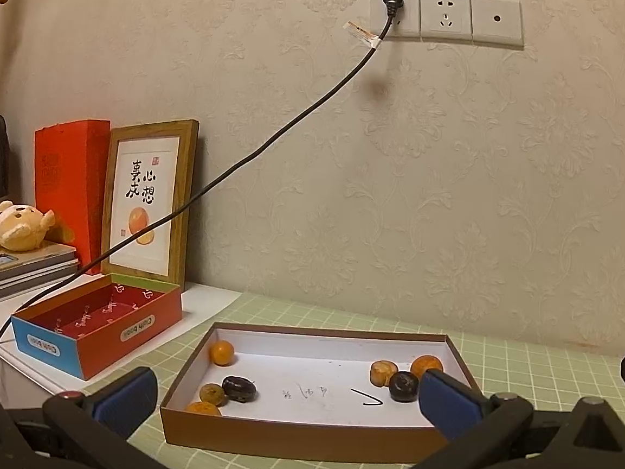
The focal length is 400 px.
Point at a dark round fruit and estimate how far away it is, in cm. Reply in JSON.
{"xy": [238, 388], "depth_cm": 44.5}
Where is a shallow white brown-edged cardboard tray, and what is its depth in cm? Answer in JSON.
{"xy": [316, 408], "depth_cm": 44.6}
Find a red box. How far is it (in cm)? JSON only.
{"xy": [69, 151], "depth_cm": 82.7}
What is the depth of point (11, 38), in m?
1.03
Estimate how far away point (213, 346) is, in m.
0.53
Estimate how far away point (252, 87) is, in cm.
71.6
